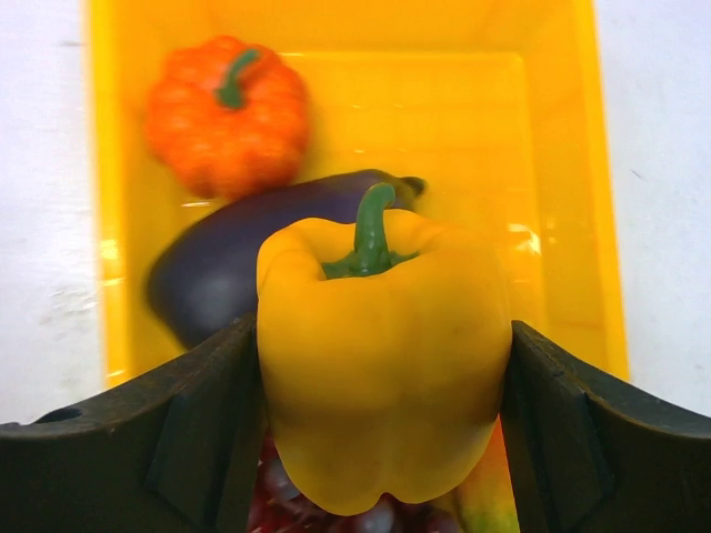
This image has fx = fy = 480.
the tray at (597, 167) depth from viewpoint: 9.3 in
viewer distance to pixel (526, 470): 4.2 in
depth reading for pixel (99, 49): 8.8 in
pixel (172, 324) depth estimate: 8.5 in
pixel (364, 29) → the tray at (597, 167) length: 5.8 in
